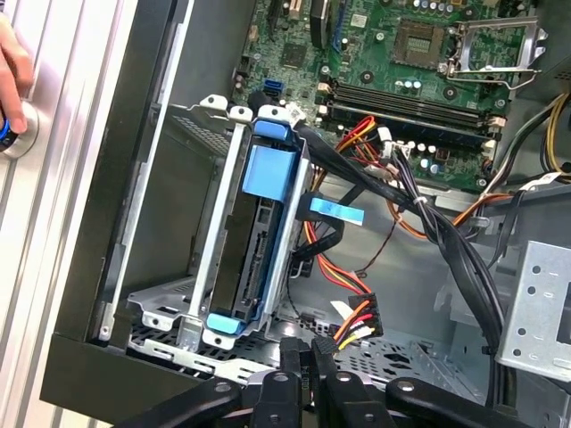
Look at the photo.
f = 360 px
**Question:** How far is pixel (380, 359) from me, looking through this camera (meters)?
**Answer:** 0.266 m, roughly.

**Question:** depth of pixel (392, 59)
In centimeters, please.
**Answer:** Roughly 32.1 cm.

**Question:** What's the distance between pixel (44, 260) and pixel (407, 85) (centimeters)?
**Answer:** It's about 40.5 cm.

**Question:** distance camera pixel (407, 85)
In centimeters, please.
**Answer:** Around 31.1 cm.

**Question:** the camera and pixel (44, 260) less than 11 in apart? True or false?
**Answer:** false

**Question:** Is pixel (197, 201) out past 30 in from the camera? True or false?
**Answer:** false

